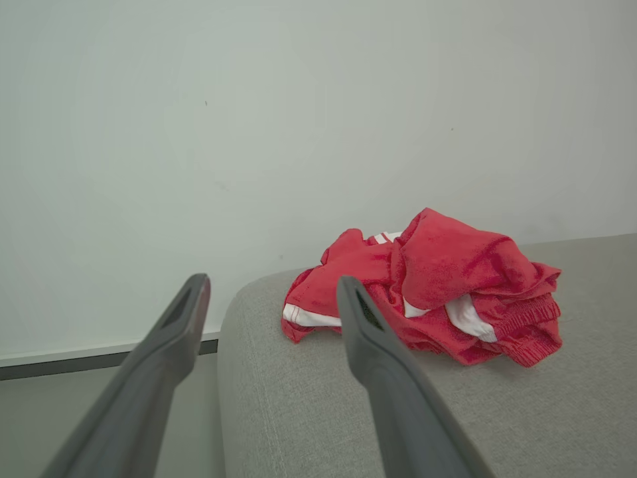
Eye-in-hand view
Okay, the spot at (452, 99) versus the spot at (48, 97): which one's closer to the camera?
the spot at (48, 97)

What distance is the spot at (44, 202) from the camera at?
567 millimetres

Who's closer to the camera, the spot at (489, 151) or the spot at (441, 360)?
the spot at (441, 360)

